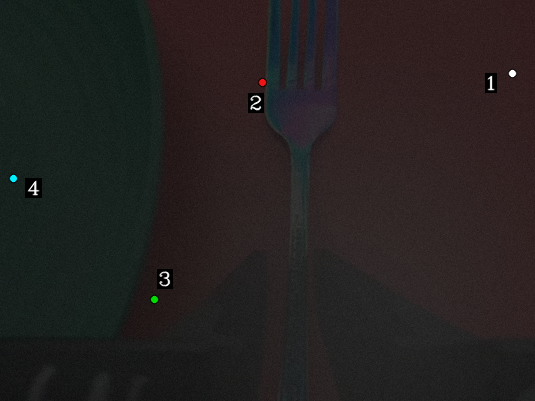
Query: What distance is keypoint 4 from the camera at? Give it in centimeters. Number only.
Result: 12.2
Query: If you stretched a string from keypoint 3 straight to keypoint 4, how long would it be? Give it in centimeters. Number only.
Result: 6.8
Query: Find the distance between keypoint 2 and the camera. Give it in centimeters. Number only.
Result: 12.7
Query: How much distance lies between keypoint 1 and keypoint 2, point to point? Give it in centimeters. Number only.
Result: 8.4
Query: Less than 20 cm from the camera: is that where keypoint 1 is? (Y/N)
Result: Y
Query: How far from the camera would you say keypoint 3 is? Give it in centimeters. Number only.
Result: 11.0
